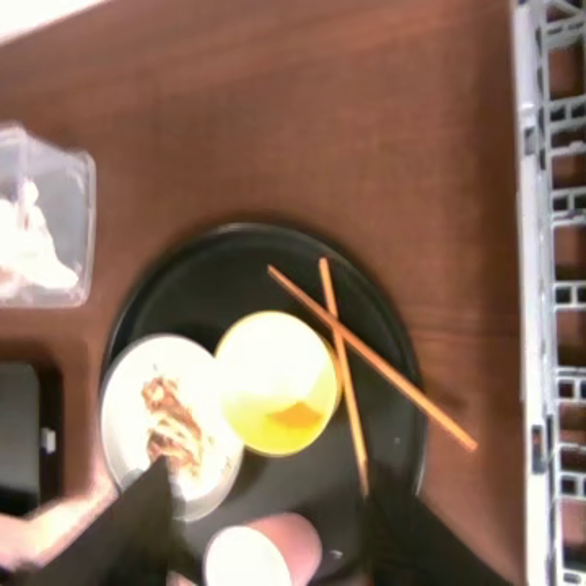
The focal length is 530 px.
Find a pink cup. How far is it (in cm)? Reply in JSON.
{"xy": [264, 552], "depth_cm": 41.4}
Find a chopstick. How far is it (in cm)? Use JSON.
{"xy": [388, 371], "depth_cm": 44.3}
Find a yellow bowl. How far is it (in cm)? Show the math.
Position in the image: (275, 358)
Opposite edges: (270, 312), (288, 452)
Apparent span = √((288 - 270)² + (452 - 312)²) = 141 px
Actual span ≈ 12.5 cm
Depth = focal length · actual span / apparent span = 530 · 12.5 / 141 = 47.0 cm
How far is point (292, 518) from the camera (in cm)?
47.2
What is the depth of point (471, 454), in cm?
41.6
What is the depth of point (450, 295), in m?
0.434
